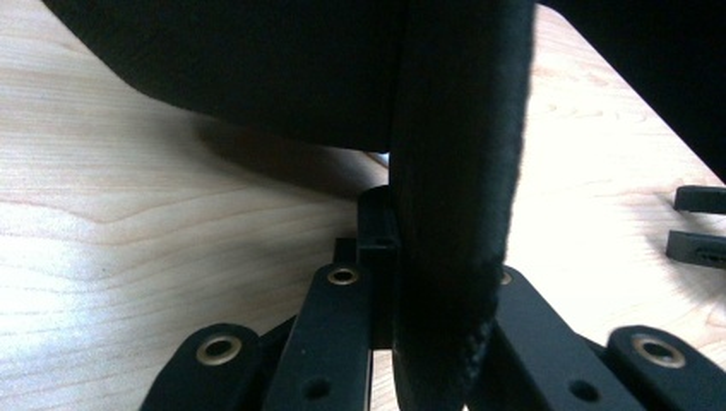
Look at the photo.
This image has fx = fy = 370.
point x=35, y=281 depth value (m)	0.126
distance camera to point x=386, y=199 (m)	0.124
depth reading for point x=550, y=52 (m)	0.464
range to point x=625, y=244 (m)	0.282
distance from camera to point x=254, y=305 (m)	0.150
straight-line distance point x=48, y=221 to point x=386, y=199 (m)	0.127
